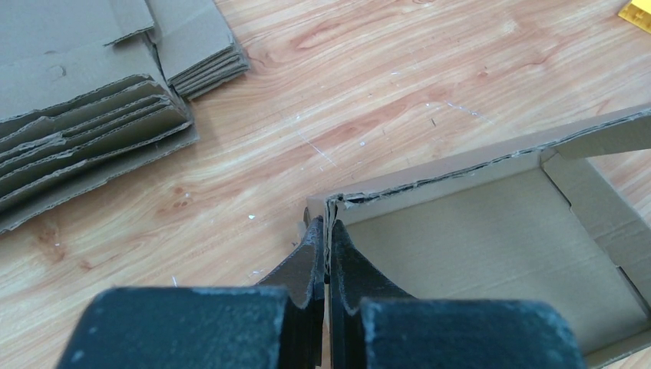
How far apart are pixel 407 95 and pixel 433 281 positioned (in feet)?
0.505

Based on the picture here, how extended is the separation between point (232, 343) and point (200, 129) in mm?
256

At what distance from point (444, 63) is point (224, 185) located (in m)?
0.218

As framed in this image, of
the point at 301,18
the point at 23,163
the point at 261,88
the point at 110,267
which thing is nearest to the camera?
the point at 23,163

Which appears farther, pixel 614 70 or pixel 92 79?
pixel 614 70

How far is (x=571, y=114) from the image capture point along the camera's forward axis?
0.290m

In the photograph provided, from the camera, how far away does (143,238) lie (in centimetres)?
23.4

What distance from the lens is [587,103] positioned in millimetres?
295

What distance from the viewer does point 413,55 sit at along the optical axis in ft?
0.976

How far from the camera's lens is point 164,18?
260 mm

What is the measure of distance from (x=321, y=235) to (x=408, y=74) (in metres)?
0.219

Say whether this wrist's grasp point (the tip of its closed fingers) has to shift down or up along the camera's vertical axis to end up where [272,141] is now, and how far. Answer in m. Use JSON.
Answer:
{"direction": "up", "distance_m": 0.054}

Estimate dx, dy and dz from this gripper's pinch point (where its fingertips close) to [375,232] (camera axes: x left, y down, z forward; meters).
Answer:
(-0.033, 0.015, 0.092)

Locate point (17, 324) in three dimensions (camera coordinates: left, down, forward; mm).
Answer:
(203, 89, 213)

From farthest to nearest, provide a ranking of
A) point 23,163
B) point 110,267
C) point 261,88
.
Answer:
point 261,88, point 110,267, point 23,163

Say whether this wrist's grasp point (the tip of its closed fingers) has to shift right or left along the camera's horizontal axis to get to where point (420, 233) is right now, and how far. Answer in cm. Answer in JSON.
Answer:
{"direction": "right", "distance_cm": 6.6}

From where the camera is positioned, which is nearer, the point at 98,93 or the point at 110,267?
the point at 98,93

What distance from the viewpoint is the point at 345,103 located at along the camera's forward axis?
27.8cm

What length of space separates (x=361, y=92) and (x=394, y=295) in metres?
0.236

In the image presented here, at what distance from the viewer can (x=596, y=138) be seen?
8.64 inches

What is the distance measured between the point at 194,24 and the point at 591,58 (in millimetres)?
356

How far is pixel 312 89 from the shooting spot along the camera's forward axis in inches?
11.01

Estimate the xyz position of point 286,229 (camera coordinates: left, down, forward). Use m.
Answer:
(0.033, 0.031, 0.243)

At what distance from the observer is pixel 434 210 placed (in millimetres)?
248

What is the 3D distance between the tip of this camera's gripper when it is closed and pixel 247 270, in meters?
0.109

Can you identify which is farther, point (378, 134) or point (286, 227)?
point (378, 134)

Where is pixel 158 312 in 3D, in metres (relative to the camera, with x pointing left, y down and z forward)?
(0.017, 0.012, 0.033)
